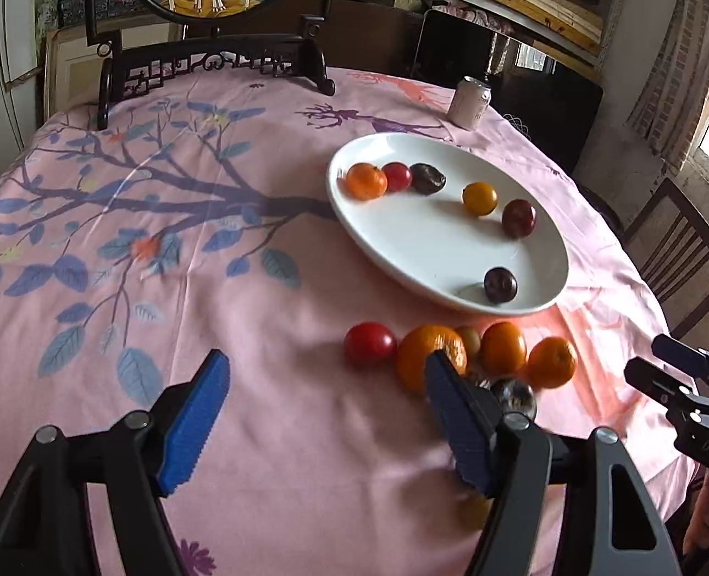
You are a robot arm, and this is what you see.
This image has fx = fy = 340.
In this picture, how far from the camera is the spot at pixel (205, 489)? About 0.143 metres from the camera.
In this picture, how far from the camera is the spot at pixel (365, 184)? About 0.297 metres from the camera.
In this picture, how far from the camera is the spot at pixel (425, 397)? About 0.209 metres from the camera.
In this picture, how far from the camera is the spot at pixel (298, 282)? About 0.245 metres from the camera.
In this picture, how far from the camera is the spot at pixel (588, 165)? About 1.331 metres from the camera.
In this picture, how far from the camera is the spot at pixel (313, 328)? About 0.224 metres from the camera.
